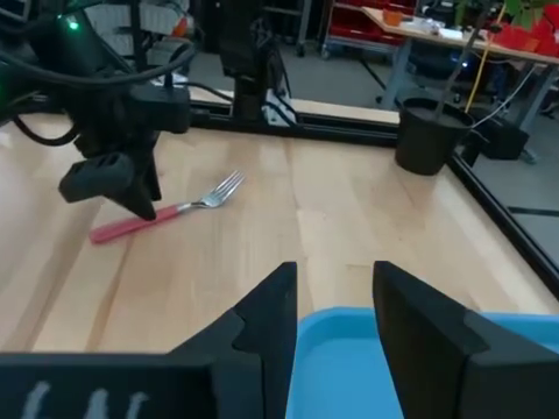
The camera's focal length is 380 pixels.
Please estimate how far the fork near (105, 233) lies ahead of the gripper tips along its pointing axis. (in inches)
Roughly 10.3 inches ahead of the tips.
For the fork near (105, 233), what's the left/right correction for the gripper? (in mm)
210 millimetres to the left, more or less.
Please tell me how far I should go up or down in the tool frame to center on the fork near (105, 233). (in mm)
Go 101 millimetres down.
